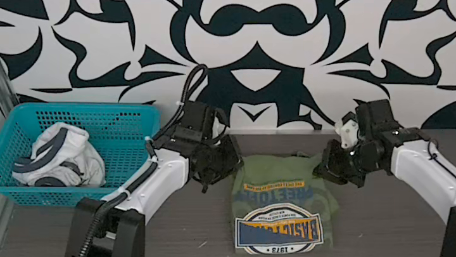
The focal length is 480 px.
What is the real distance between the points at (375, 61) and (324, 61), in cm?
12.3
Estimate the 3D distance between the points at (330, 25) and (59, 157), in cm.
65.0
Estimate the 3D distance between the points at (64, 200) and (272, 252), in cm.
46.9
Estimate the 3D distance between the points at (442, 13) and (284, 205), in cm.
53.6
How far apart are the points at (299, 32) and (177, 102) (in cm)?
34.7
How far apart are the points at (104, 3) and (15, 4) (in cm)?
18.9
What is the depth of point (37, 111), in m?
1.163
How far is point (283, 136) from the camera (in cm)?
126.8
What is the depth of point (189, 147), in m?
0.791
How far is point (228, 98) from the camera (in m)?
1.202
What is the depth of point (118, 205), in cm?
63.1
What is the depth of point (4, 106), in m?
1.169
